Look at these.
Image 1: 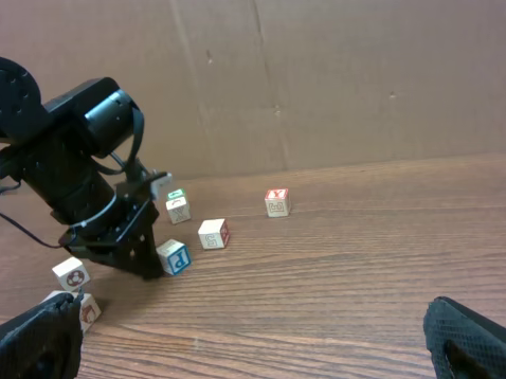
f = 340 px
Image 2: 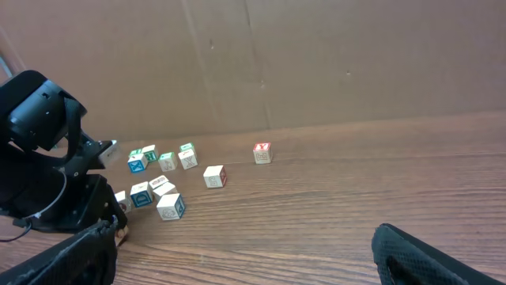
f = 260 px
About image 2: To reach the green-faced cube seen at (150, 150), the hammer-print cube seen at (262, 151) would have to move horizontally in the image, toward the left.
